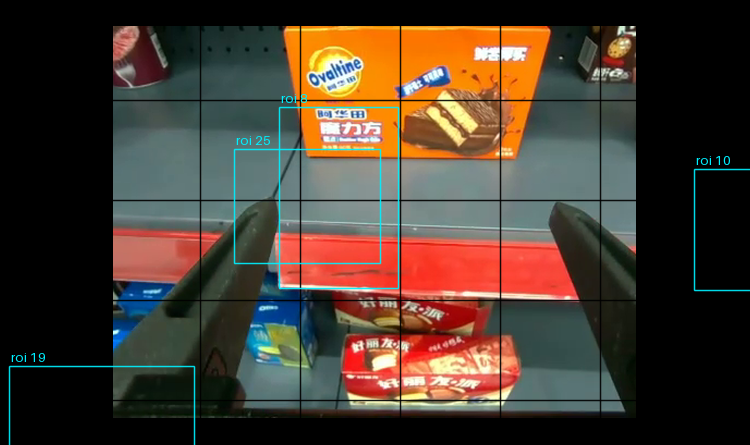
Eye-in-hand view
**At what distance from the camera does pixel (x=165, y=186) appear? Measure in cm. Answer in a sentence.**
Pixel (x=165, y=186) has a depth from the camera of 29 cm.

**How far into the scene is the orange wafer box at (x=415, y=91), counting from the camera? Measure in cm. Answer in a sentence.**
The orange wafer box at (x=415, y=91) has a depth from the camera of 26 cm.

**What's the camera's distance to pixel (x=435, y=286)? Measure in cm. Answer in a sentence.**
The distance between the lens and pixel (x=435, y=286) is 24 cm.

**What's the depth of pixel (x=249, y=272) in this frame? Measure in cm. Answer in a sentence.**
The estimated depth of pixel (x=249, y=272) from the camera is 10 cm.

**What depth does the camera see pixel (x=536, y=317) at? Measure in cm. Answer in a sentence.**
Relative to the camera, pixel (x=536, y=317) sits at a depth of 61 cm.

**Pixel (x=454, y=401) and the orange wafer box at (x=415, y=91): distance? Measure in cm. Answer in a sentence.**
The distance of pixel (x=454, y=401) from the orange wafer box at (x=415, y=91) is about 45 cm.

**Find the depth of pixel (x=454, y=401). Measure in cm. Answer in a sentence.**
The distance from the camera to pixel (x=454, y=401) comes out to 52 cm.

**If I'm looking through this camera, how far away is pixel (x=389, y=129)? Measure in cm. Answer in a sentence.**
The distance between the lens and pixel (x=389, y=129) is 28 cm.

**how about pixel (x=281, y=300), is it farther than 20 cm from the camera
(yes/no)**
Yes

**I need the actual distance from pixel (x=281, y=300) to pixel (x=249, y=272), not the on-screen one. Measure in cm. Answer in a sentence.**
The distance separating pixel (x=281, y=300) and pixel (x=249, y=272) is roughly 45 cm.

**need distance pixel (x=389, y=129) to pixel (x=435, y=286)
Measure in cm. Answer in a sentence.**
Taking depth into account, pixel (x=389, y=129) and pixel (x=435, y=286) are 13 cm apart.

